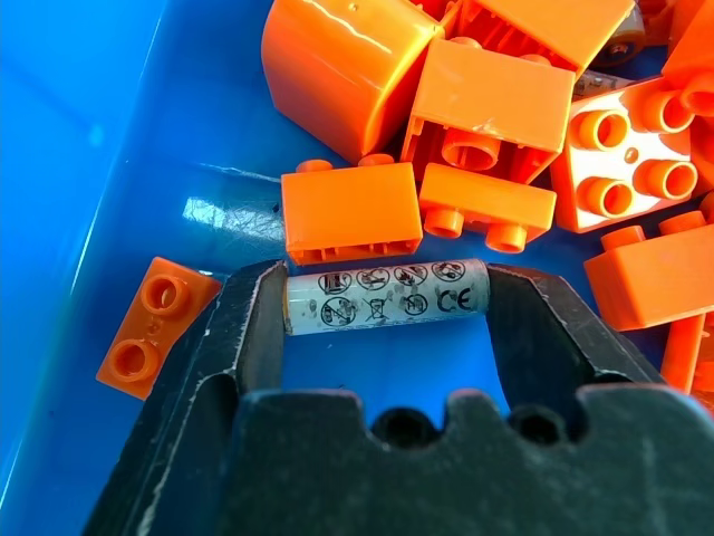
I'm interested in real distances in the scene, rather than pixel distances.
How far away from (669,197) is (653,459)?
2.86 inches

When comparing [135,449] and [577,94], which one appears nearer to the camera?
[135,449]

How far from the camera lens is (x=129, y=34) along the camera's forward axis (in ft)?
0.362

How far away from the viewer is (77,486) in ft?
0.317

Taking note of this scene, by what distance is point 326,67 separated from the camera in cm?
9.0

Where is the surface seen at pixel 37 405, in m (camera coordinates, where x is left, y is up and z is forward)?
(0.070, -0.031, 0.096)

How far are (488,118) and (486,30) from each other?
0.027 metres

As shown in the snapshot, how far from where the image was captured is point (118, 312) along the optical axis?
104 millimetres

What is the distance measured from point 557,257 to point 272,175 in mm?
75

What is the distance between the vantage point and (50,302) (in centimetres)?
9.8

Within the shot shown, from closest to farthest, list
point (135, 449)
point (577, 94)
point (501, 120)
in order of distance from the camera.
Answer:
point (135, 449) < point (501, 120) < point (577, 94)

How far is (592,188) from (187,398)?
94 millimetres

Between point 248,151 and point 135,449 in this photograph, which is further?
point 248,151

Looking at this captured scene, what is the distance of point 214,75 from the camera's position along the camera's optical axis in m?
0.116

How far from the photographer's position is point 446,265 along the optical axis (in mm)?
105

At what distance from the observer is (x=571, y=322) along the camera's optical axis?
0.074m

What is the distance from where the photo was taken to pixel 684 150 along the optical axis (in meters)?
0.101

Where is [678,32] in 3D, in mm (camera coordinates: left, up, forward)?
(-78, 56, 104)

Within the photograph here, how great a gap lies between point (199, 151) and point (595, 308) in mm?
108

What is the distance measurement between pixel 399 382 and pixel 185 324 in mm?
51

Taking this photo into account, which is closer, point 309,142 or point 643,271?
point 643,271

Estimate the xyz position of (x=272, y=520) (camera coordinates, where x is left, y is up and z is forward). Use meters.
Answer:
(0.008, -0.025, 0.044)

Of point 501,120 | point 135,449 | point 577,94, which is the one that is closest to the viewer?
point 135,449
